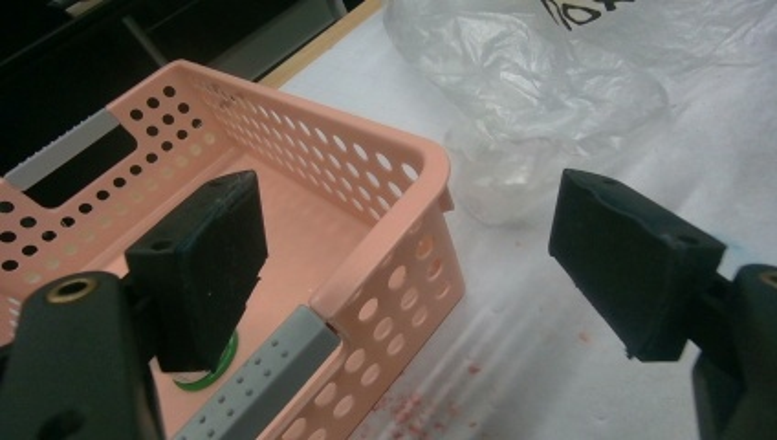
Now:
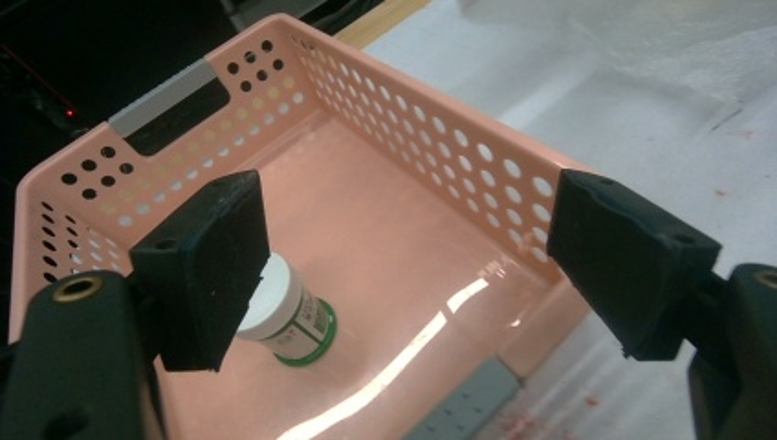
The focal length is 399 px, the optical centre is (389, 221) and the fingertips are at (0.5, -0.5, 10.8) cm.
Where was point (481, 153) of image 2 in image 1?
[358, 153]
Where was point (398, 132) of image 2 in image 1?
[299, 155]
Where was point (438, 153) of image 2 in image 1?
[331, 165]
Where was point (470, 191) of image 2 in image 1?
[367, 199]
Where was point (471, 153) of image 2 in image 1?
[352, 156]
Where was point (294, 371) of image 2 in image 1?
[191, 395]
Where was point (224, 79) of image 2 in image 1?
[128, 126]
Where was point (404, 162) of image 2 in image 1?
[314, 186]
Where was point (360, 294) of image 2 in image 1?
[261, 309]
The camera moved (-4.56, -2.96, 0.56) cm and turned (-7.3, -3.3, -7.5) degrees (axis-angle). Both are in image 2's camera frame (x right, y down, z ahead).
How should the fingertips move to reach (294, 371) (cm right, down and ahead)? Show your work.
In image 1: (191, 395)
Lens distortion: small
Without the rotation = (191, 395) rotated by (7.3, 3.3, 7.5) degrees = (210, 310)
Shift in x = 210 − 294 = -84 px
Pixels from centre = 210 − 389 = -179 px
Depth = (focal length × move right − pixels from centre × move ahead) / shift = (399 × (-4.56) − (-179) × 0.56) / (-84) = (-1819.44 − (-100.24)) / (-84) = -1719.2 / (-84) = 20.5 cm
Right of the camera = (x − centre x) × depth / focal length = (294 − 389) × 20.5 / 399 = -4.9 cm
Down from the camera = (y − centre y) × depth / focal length = (371 − 221) × 20.5 / 399 = 7.7 cm
Offset = (right, down, depth) − fingertips = (-4.9, 7.7, 20.5) − (0.5, -0.5, 10.8) = (-5.4, 8.2, 9.7) cm
Between the fingers? no
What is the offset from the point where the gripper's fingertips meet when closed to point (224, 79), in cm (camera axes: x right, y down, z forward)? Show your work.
In image 1: (128, 126)
Lens distortion: small
Without the rotation = (128, 126) rotated by (7.3, 3.3, 7.5) degrees = (167, 42)
Shift in x = 167 − 224 = -57 px
Pixels from centre = 167 − 389 = -222 px
Depth = (focal length × move right − pixels from centre × move ahead) / shift = (399 × (-4.56) − (-222) × 0.56) / (-57) = (-1819.44 − (-124.32)) / (-57) = -1695.12 / (-57) = 29.7 cm
Right of the camera = (x − centre x) × depth / focal length = (224 − 389) × 29.7 / 399 = -12.3 cm
Down from the camera = (y − centre y) × depth / focal length = (79 − 221) × 29.7 / 399 = -10.6 cm
Offset = (right, down, depth) − fingertips = (-12.3, -10.6, 29.7) − (0.5, -0.5, 10.8) = (-12.8, -10.1, 18.9) cm
Between the fingers? no
